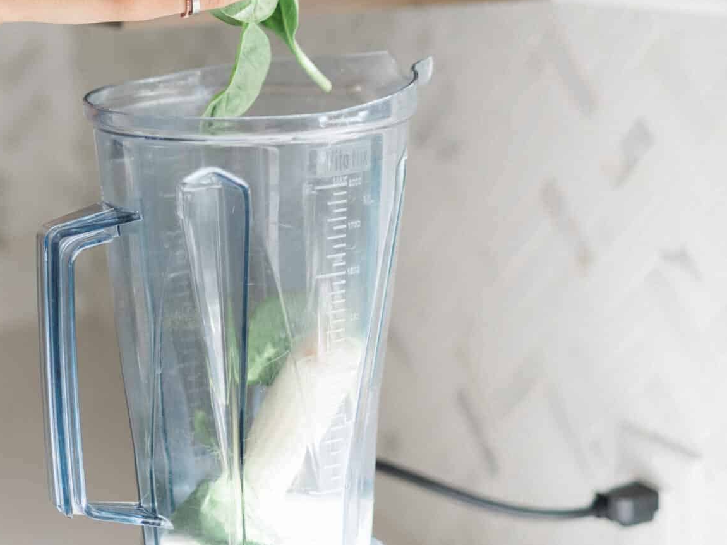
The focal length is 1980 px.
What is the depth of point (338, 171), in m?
0.884
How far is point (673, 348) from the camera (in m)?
1.096
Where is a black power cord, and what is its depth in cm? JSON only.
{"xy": [598, 506], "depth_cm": 114.9}
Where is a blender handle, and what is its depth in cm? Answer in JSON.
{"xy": [64, 359], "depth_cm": 90.3}
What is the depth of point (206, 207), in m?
0.886
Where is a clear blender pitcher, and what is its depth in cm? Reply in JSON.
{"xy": [247, 388], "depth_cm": 89.2}
